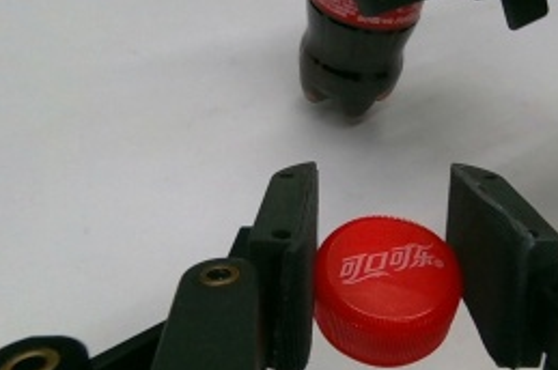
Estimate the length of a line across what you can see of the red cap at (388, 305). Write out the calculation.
Actual size ≈ 3.1 cm
Opposite edges: (388, 216), (388, 366)
Size in pixels = 366 − 216 = 150 px
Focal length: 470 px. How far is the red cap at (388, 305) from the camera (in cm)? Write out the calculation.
Depth = focal length × actual size / size in pixels = 470 × 3.1 / 150 = 9.7 cm
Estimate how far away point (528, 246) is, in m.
0.078
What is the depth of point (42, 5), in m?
0.305
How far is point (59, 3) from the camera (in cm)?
30.9
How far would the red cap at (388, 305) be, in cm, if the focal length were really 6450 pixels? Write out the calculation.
Depth = focal length × actual size / size in pixels = 6450 × 3.1 / 150 = 133.3 cm
